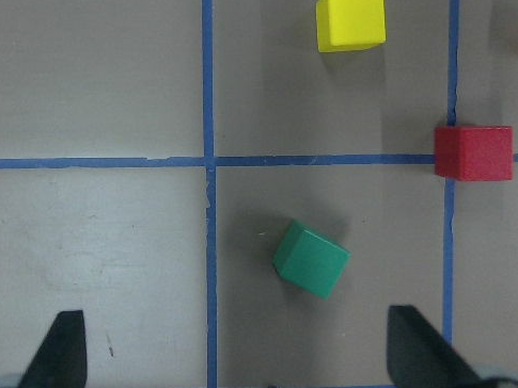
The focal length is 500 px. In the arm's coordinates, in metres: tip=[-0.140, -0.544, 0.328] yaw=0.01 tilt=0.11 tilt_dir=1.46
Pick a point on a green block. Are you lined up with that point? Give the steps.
Green block: pixel (309, 259)
Where the gripper would land: (205, 199)
Gap right in the picture: about 0.092 m
Gap up in the picture: about -0.050 m
Picture right, in the arm's axes = (cos(yaw), sin(yaw)) = (cos(0.01), sin(0.01)) = (1.000, 0.010)
Picture up, in the arm's axes = (-sin(yaw), cos(yaw)) = (-0.010, 1.000)
Move = gap right * picture right + gap up * picture up = 0.092 * (1.000, 0.010) + (-0.050) * (-0.010, 1.000) = (0.092, -0.049) m
New position = tip + move = (-0.140, -0.544) + (0.092, -0.049) = (-0.048, -0.593) m
Distance to move = sqrt(0.092^2 + (-0.049)^2) = 0.104 m
Lined up (within 0.02 m)? 0.104 >= 0.02, so no
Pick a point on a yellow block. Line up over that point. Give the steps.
Yellow block: pixel (351, 14)
Where the gripper would land: (205, 199)
Gap right in the picture: about 0.131 m
Gap up in the picture: about 0.168 m
Picture right, in the arm's axes = (cos(yaw), sin(yaw)) = (cos(0.01), sin(0.01)) = (1.000, 0.010)
Picture up, in the arm's axes = (-sin(yaw), cos(yaw)) = (-0.010, 1.000)
Move = gap right * picture right + gap up * picture up = 0.131 * (1.000, 0.010) + 0.168 * (-0.010, 1.000) = (0.129, 0.169) m
New position = tip + move = (-0.140, -0.544) + (0.129, 0.169) = (-0.011, -0.375) m
Distance to move = sqrt(0.129^2 + 0.169^2) = 0.213 m
Lined up to begin with (within 0.02 m)? 0.213 >= 0.02, so no
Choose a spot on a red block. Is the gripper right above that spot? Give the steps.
Red block: pixel (472, 152)
Where the gripper would land: (205, 199)
Gap right in the picture: about 0.237 m
Gap up in the picture: about 0.043 m
Picture right, in the arm's axes = (cos(yaw), sin(yaw)) = (cos(0.01), sin(0.01)) = (1.000, 0.010)
Picture up, in the arm's axes = (-sin(yaw), cos(yaw)) = (-0.010, 1.000)
Move = gap right * picture right + gap up * picture up = 0.237 * (1.000, 0.010) + 0.043 * (-0.010, 1.000) = (0.237, 0.045) m
New position = tip + move = (-0.140, -0.544) + (0.237, 0.045) = (0.097, -0.499) m
Distance to move = sqrt(0.237^2 + 0.045^2) = 0.241 m
Lined up (within 0.02 m)? 0.241 >= 0.02, so no
